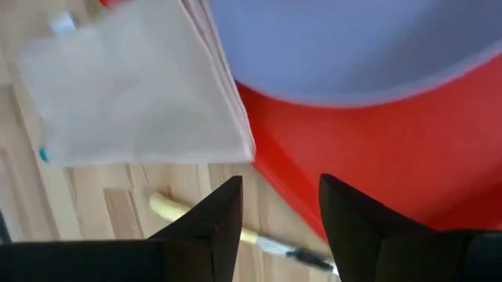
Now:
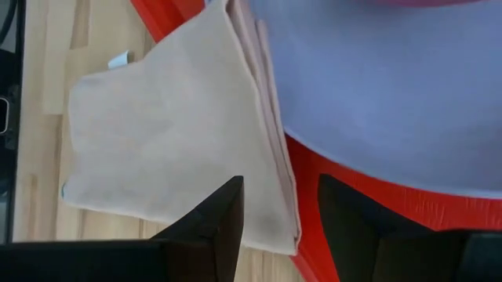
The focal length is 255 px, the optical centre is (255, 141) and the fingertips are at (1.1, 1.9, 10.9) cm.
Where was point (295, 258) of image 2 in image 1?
[255, 164]
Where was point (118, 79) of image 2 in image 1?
[71, 45]
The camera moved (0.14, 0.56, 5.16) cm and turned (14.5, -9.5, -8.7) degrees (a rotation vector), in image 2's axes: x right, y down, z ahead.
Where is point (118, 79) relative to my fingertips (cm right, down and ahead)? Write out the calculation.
Match in image 1: (71, 45)
Lens distortion: small
With the camera's turn undone = (71, 45) rotated by (-14.5, 9.5, 8.7) degrees = (147, 99)
Disparity in x = 147 - 118 = 29 px
Pixels from centre = 147 - 255 = -108 px
Depth = (focal length * move right - pixels from centre * move ahead) / disparity = (255 * 0.14 - (-108) * 5.16) / 29 = (35.7 - (-557.28)) / 29 = 592.98 / 29 = 20.4 cm
Right of the camera ≈ -11.1 cm
Down from the camera ≈ -5.1 cm
From the fingertips = (right, down, depth) - fingertips = (-11.1, -5.1, 20.4) - (1.1, 1.9, 10.9) = (-12.2, -7.0, 9.5) cm
Between the fingers? no
